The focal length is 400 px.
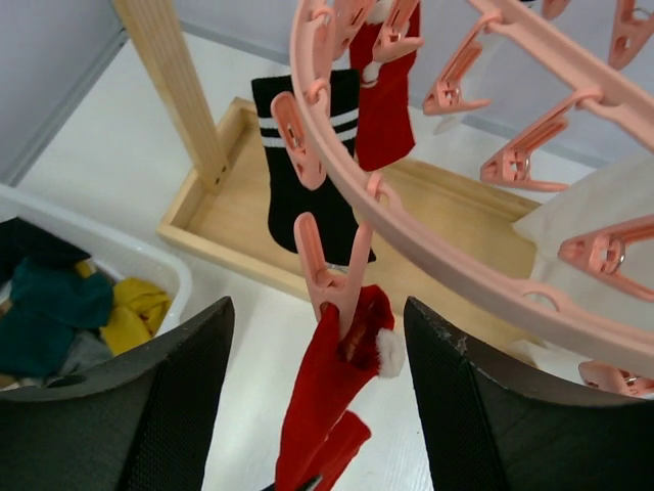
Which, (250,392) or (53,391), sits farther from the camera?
(250,392)

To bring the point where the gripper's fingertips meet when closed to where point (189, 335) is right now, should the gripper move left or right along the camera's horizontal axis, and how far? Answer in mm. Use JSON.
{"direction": "left", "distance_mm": 32}

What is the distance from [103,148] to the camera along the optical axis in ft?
2.028

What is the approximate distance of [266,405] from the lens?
19.52 inches

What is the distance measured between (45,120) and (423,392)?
2.580 feet

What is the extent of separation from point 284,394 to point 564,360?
32.0 centimetres

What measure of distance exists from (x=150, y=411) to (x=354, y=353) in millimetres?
104

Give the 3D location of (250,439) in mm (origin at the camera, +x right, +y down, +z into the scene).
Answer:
(-92, 230, 482)

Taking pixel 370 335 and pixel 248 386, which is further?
pixel 248 386

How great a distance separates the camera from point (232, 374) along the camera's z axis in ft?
1.667

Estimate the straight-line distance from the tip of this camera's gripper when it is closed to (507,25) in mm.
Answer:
152

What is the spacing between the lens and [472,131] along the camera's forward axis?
0.651 m

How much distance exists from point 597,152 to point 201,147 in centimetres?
60.5

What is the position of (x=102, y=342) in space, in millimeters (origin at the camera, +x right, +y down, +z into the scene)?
(-278, 115, 491)

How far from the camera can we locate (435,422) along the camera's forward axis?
10.8cm

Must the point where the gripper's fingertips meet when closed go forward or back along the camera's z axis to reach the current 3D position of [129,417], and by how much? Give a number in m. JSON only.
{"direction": "back", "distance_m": 0.081}

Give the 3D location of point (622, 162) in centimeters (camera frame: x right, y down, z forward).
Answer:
(26.8, -7.9, 35.8)

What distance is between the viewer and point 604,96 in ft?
0.518

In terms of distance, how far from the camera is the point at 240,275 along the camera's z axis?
0.554 meters

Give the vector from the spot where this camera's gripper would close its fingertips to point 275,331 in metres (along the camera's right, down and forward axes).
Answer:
(-0.064, 0.089, 0.379)

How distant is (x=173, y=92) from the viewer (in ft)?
1.295

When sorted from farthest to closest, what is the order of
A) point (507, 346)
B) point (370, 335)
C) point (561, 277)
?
1. point (507, 346)
2. point (561, 277)
3. point (370, 335)

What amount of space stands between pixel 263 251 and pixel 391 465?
0.319 metres

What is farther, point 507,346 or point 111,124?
point 111,124

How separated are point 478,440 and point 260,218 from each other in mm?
524

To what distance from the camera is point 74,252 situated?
0.503 m

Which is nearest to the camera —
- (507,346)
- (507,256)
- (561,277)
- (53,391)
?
(53,391)
